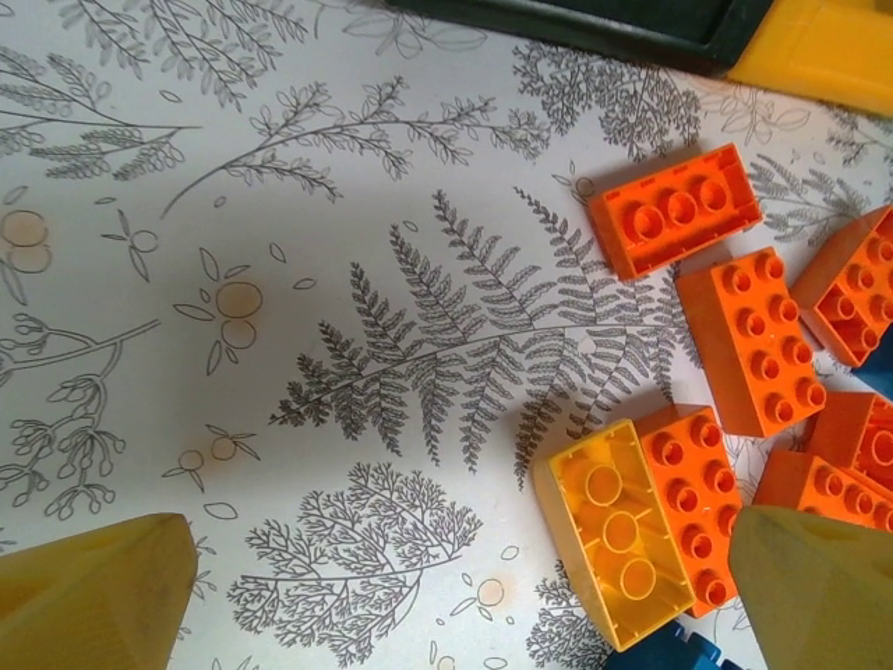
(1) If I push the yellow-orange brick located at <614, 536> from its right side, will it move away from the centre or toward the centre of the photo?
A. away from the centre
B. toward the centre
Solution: B
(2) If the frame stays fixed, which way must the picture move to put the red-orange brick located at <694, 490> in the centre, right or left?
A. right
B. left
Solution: B
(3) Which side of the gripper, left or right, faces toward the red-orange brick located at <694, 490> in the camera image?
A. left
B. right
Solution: B
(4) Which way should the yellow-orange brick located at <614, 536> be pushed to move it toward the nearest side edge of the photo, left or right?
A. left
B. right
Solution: B
